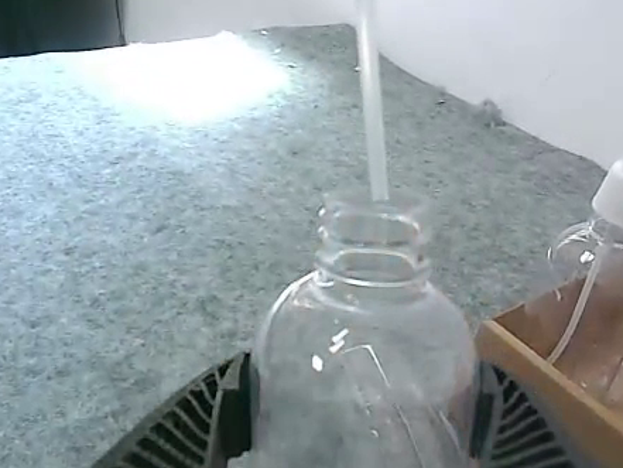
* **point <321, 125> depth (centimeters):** 52.2
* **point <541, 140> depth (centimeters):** 59.0
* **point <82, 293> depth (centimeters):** 33.5
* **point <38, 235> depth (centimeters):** 36.8
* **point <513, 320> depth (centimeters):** 26.8
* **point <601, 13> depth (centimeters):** 52.6
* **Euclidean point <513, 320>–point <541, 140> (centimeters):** 36.9
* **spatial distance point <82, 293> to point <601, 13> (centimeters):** 46.0
